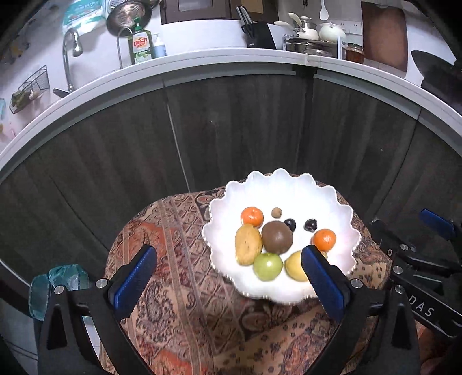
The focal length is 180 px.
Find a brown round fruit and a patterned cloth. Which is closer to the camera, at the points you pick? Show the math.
Brown round fruit: pixel (276, 234), depth ≈ 28.7 cm
Patterned cloth: pixel (190, 323), depth ≈ 22.8 cm
Compare the depths: 22.8 < 28.7
Closer to the camera: patterned cloth
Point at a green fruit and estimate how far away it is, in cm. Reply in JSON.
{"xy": [267, 263], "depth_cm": 25.5}
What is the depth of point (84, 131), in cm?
30.4
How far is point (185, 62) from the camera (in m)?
0.304
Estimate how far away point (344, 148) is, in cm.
43.8
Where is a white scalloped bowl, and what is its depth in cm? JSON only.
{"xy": [302, 201], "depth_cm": 37.2}
